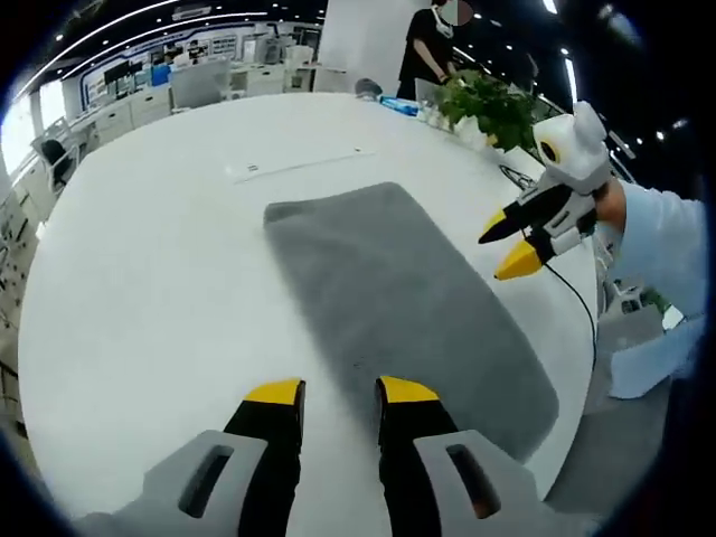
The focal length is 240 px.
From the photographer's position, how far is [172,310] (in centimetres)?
16.6

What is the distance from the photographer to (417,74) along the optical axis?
3.675ft

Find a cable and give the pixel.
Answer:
[592, 324]

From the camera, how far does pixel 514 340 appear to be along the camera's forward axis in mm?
204

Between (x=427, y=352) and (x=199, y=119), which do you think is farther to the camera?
(x=199, y=119)

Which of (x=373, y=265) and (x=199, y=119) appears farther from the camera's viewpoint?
(x=199, y=119)

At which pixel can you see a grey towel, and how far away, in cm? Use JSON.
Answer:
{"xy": [396, 295], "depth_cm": 21.3}

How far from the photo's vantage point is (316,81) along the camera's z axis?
99.41 inches

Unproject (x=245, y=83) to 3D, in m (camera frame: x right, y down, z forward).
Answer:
(-1.050, -1.886, 1.621)

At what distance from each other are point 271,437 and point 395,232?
239mm

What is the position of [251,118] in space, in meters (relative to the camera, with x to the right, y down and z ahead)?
(-0.254, -0.394, 0.472)

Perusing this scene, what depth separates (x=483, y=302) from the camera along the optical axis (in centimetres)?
22.7

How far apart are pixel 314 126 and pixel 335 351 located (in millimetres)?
494

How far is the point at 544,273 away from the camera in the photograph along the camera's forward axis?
0.31m

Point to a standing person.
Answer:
(429, 50)

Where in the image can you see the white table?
(145,257)

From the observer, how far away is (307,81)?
10.145 ft

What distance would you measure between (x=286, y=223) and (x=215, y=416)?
7.57 inches

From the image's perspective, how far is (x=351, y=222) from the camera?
0.26 m

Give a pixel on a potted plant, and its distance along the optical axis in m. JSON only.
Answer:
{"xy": [487, 109], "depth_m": 0.495}

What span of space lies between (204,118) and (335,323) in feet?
2.22

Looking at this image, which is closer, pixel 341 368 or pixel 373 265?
pixel 341 368
